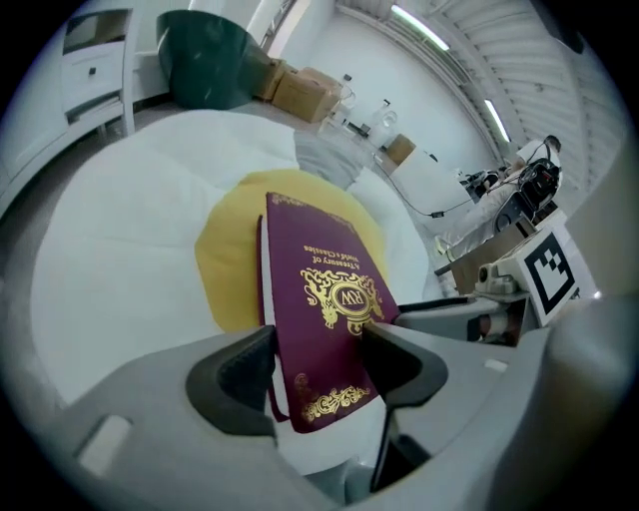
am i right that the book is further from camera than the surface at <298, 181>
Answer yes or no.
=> No
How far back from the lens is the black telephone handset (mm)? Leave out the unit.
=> Not found
